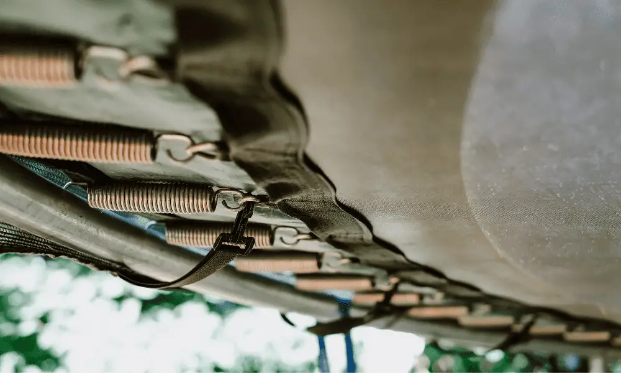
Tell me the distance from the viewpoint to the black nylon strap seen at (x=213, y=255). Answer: About 72.1 cm
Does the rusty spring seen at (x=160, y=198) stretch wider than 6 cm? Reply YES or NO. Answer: NO
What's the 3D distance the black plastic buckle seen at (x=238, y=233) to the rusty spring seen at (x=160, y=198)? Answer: About 7.9 cm
